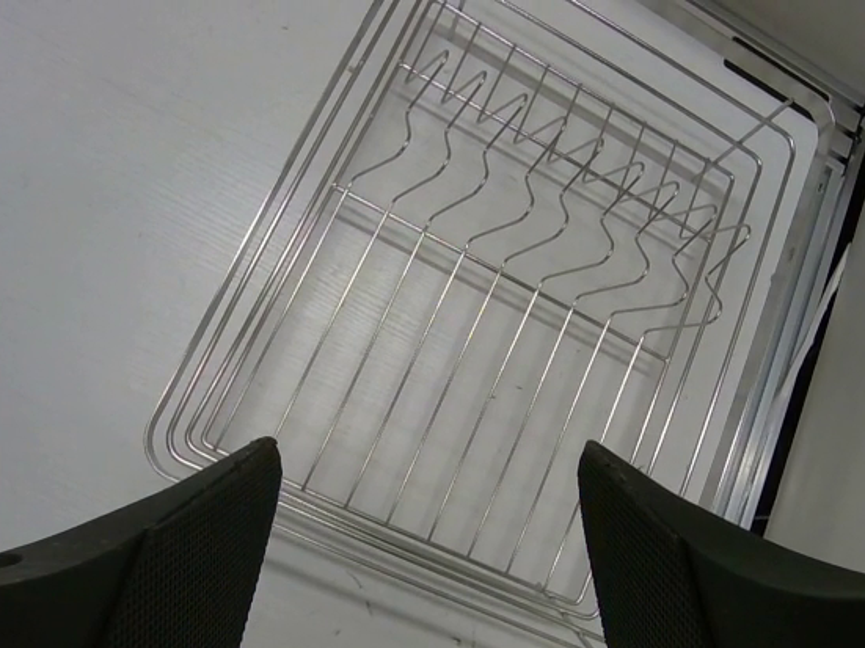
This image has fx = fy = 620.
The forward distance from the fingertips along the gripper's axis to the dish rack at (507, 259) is 28 cm.
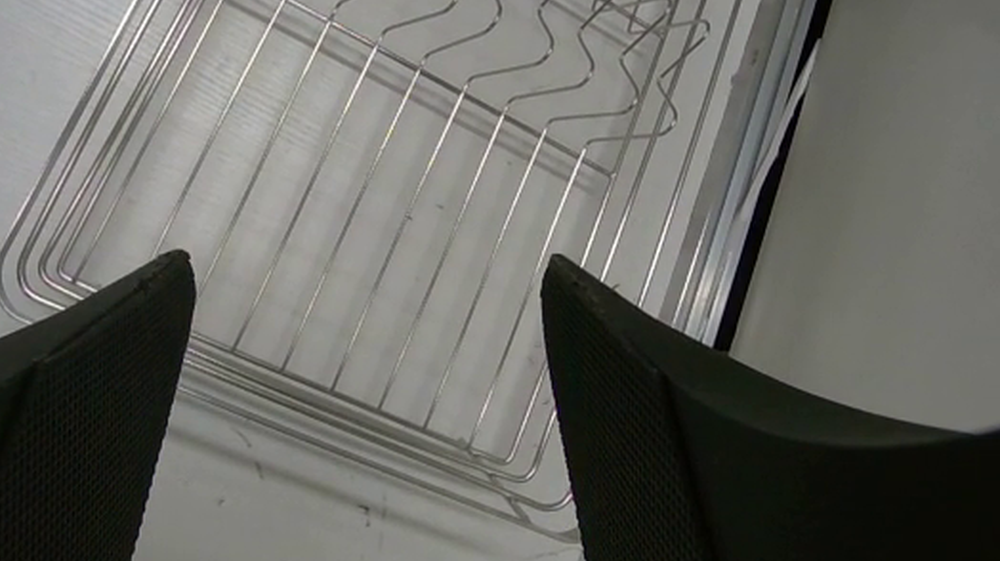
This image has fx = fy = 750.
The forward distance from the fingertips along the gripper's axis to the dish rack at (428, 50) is 29 cm.
